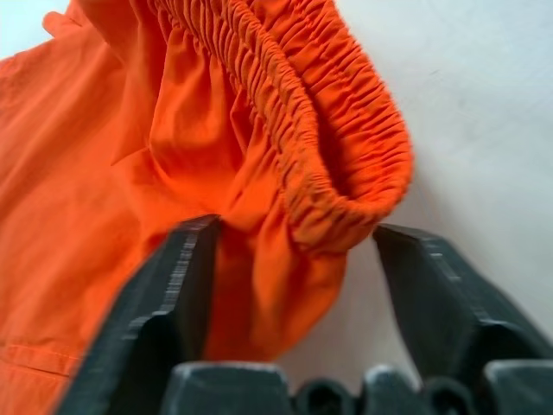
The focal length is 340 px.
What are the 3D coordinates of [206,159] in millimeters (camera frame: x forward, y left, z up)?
(130, 25, 18)

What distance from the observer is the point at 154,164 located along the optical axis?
5.61 inches

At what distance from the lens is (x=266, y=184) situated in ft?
0.316

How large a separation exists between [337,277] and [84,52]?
8.77 inches

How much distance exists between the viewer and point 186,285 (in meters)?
0.067

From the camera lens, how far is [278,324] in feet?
0.301

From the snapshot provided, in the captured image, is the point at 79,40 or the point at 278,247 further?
the point at 79,40

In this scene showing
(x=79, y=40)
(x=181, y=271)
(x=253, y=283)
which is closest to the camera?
(x=181, y=271)

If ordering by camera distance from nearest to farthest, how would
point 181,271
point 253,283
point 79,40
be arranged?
point 181,271 → point 253,283 → point 79,40

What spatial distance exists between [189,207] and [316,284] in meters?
0.062

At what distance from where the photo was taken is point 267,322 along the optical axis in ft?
0.301

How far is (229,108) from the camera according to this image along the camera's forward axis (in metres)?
0.123

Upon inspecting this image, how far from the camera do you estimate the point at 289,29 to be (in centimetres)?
9.3

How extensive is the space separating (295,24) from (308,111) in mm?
29

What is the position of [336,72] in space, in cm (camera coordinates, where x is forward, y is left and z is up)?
(8.9, -1.7, 3.6)

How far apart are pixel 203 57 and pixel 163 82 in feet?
0.067

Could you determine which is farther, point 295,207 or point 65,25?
point 65,25

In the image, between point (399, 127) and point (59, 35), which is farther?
point (59, 35)

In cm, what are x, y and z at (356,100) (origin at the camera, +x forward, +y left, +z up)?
(8.7, -2.2, 2.7)

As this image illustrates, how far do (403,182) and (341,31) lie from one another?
1.81 inches

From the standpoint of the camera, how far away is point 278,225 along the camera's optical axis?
0.088 metres

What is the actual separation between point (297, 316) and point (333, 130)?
50 millimetres

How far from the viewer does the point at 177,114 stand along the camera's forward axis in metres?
0.128
